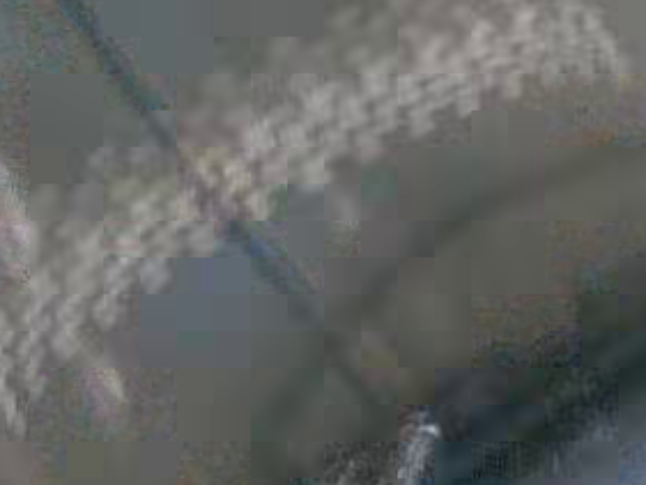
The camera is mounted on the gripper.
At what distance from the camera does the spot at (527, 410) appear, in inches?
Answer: Close to 13.1 inches.
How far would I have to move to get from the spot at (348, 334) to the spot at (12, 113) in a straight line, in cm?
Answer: It comes to 12.4 centimetres.
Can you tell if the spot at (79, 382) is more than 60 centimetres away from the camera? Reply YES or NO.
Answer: NO.
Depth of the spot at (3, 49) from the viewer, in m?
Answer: Close to 0.286 metres.
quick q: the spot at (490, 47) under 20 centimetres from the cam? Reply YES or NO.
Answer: NO.
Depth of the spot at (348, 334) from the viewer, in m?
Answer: Depth: 0.330 metres.
